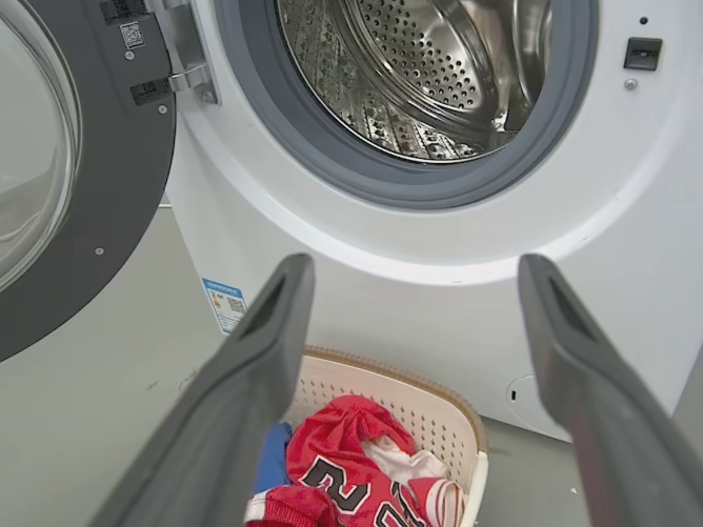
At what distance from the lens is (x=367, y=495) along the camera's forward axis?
525 millimetres

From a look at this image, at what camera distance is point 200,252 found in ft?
2.336

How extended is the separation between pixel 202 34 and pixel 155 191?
163mm

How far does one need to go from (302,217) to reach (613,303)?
1.116ft

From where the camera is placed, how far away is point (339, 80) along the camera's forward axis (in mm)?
806

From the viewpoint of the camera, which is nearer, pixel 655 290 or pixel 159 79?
pixel 655 290

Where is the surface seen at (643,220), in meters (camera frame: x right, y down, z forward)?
(0.232, -0.034, 0.391)

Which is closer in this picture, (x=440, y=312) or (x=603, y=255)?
(x=603, y=255)

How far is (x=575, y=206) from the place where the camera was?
432 mm

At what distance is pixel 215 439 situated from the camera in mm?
74

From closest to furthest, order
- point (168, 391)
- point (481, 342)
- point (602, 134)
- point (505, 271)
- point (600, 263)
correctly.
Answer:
point (602, 134) → point (600, 263) → point (505, 271) → point (481, 342) → point (168, 391)

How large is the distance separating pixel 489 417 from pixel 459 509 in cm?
16.8

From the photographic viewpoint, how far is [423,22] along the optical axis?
0.775 metres

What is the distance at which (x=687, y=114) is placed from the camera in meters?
0.331

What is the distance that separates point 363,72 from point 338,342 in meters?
0.452

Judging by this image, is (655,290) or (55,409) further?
(55,409)

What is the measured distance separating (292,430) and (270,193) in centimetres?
29.0

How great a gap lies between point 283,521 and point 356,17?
719 mm

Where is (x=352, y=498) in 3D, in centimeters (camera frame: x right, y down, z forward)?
(0.1, 23.1, 52.4)

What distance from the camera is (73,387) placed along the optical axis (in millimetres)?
832

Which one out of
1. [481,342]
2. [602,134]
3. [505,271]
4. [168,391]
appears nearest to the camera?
[602,134]

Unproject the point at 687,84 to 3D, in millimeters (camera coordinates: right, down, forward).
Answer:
(230, -123, 328)

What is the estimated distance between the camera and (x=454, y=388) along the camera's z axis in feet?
2.094
